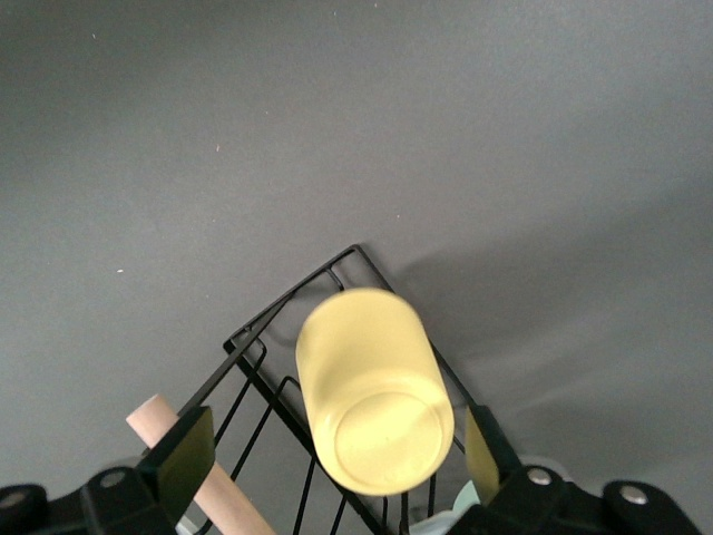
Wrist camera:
Q1. Can you estimate how wide the yellow cup actually is? Give it in cm. Return JSON.
A1. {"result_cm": 5.9}

Q2. What's the span of the yellow cup along its longest direction? Give it in cm. Return JSON.
A2. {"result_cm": 9.8}

